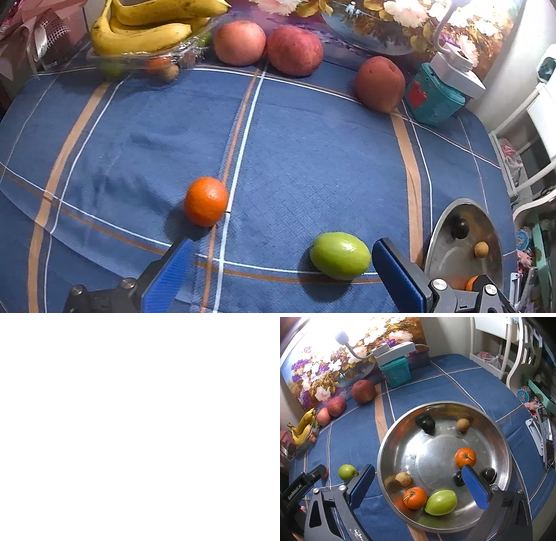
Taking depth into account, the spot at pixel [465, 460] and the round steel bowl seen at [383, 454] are 135 millimeters apart.
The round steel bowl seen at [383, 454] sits 174 millimeters from the camera.
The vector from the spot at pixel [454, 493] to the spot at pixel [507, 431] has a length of 186 millimeters.
